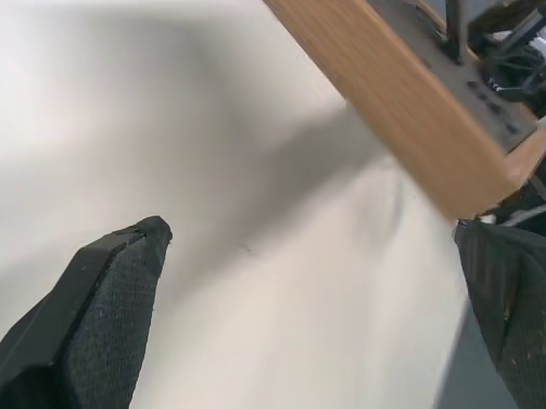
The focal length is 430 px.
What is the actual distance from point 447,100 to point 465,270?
0.168ft

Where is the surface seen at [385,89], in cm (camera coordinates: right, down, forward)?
(3.5, -3.5, 13.1)

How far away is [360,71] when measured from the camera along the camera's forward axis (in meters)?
0.134

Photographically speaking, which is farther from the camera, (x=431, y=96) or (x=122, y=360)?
(x=431, y=96)

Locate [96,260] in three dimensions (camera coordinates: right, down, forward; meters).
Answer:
(-0.030, 0.010, 0.073)

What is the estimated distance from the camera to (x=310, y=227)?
0.294 meters

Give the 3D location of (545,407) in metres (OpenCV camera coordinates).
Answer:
(0.044, 0.033, 0.068)

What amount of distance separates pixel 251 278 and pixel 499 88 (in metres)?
0.152

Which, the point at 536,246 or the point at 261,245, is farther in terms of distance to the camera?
the point at 261,245

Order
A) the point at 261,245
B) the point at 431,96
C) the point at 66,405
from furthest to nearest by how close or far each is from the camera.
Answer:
1. the point at 261,245
2. the point at 431,96
3. the point at 66,405

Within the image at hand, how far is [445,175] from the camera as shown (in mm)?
126

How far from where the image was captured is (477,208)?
12.3 cm

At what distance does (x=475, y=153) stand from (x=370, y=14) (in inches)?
2.03

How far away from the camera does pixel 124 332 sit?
77 mm

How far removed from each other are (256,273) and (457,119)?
0.489ft

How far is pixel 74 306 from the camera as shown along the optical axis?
0.064 m

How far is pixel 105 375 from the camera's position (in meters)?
0.069

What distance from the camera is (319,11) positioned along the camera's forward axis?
0.444 feet

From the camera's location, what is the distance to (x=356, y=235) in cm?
32.6

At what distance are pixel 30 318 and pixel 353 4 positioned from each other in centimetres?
11.8

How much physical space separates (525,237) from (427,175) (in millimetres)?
50

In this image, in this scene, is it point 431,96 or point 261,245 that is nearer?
point 431,96

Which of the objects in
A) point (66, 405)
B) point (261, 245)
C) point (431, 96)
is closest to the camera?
point (66, 405)
